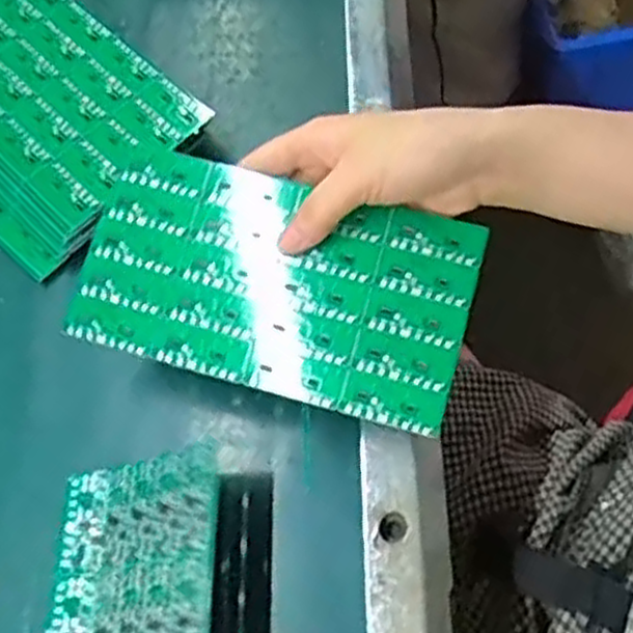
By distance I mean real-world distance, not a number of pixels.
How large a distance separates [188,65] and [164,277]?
0.192m

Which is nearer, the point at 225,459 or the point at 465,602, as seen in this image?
the point at 225,459

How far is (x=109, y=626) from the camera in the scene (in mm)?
419

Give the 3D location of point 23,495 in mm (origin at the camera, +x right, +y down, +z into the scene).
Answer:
(-147, 88, 463)

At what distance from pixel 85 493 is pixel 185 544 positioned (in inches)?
3.19

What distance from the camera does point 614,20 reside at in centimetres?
129.9

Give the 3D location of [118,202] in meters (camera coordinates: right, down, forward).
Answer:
(-0.099, -0.059, 0.426)

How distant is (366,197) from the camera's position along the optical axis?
0.373 metres

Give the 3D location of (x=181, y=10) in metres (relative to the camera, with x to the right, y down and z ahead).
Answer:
(-0.093, -0.208, 0.549)

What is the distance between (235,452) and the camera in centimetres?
46.2

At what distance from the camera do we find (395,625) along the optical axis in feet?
1.277

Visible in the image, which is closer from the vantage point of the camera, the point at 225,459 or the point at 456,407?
the point at 225,459

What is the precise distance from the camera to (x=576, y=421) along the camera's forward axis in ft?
1.992

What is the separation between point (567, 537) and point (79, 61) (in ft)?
1.408

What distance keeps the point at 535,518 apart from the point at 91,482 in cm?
25.9

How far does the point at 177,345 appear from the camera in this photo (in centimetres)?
41.2

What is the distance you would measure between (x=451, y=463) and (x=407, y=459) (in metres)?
0.159

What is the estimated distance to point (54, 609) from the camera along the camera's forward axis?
43.7cm

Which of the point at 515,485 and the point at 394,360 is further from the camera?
the point at 515,485

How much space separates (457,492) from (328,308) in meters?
0.208

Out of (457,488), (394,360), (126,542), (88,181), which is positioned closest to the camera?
(394,360)

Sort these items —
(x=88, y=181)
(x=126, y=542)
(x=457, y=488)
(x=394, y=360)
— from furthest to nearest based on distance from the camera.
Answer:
1. (x=457, y=488)
2. (x=88, y=181)
3. (x=126, y=542)
4. (x=394, y=360)

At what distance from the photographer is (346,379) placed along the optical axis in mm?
395
